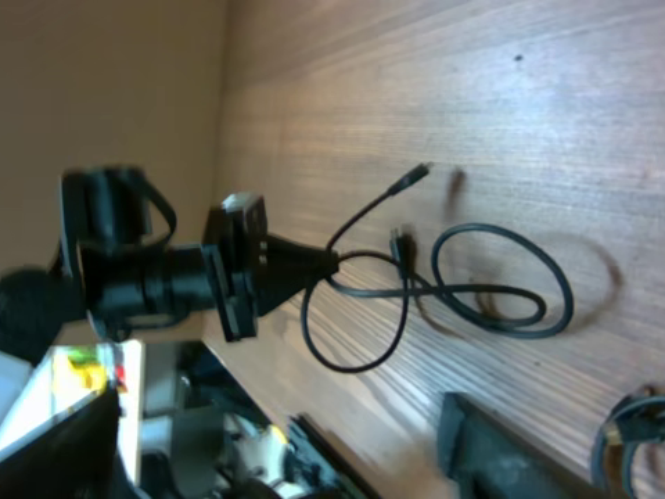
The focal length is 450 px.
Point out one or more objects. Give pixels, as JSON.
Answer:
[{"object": "coiled cable", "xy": [664, 424]}, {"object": "held cable", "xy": [499, 283]}]

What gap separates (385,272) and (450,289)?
92 mm

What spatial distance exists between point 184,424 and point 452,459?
274.7 cm

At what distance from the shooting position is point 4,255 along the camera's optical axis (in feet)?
2.347

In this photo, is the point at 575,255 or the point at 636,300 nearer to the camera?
the point at 636,300

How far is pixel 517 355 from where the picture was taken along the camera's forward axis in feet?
1.196

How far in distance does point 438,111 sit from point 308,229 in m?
0.242

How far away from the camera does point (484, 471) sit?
0.256 ft

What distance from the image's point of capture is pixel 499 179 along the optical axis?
14.83 inches

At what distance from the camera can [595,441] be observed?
1.049 feet

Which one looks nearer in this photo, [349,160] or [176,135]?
[349,160]

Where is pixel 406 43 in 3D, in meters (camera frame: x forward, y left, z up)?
(0.458, -0.073, 0.206)

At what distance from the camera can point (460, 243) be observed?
1.334ft

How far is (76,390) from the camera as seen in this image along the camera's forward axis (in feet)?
7.005

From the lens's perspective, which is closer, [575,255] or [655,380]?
[655,380]

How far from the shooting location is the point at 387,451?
1.589 feet

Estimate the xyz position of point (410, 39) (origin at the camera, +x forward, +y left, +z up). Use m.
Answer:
(0.452, -0.076, 0.208)

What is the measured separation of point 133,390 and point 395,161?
194.5 cm
